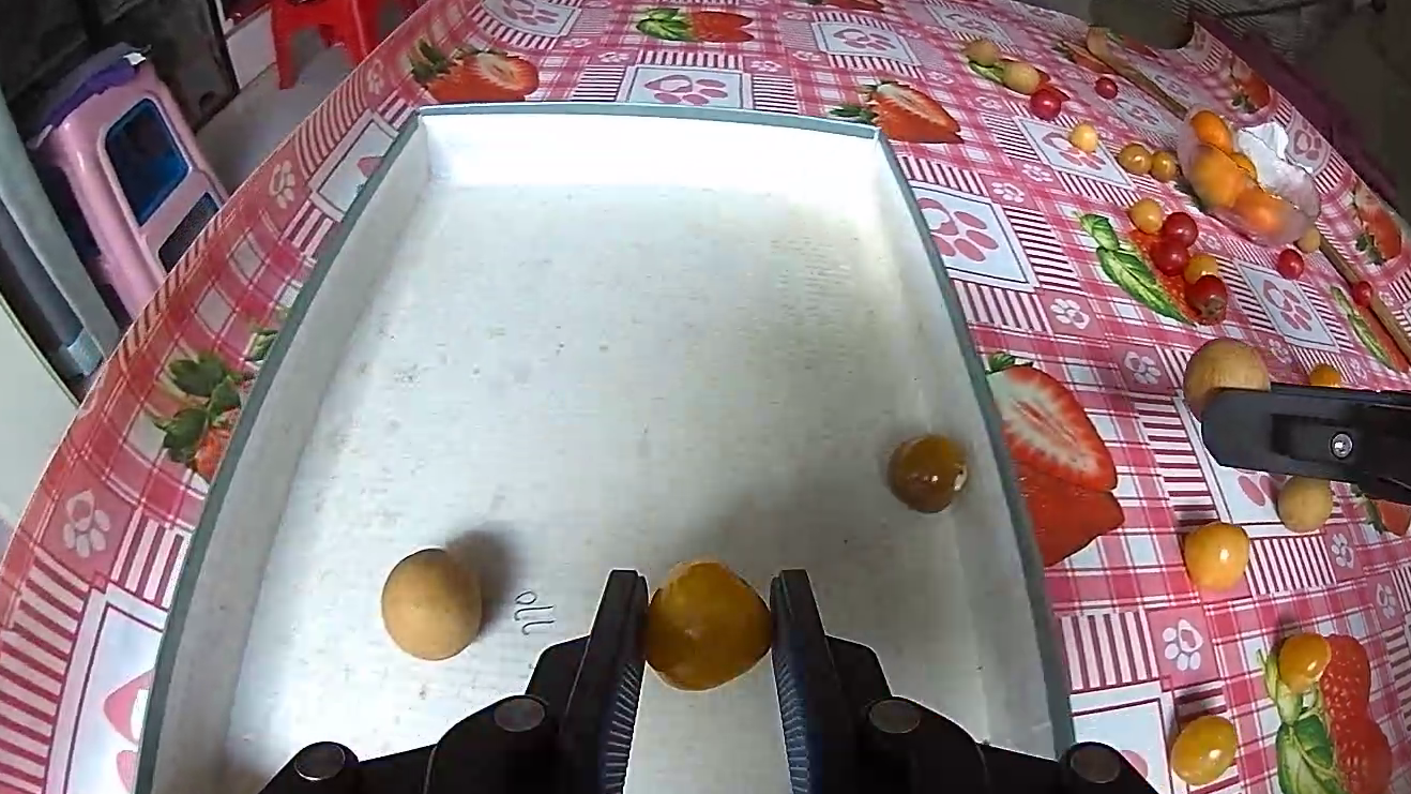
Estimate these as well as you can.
(1) If this photo were mirrored left-to-right, would the orange fruit at (711, 627) then appear to the left of the tan fruit at (431, 598)?
Solution: yes
(2) To give the tan fruit at (431, 598) more sideways clearance from the orange fruit at (711, 627), which way should the tan fruit at (431, 598) be slid in the image, right or left?
Solution: left
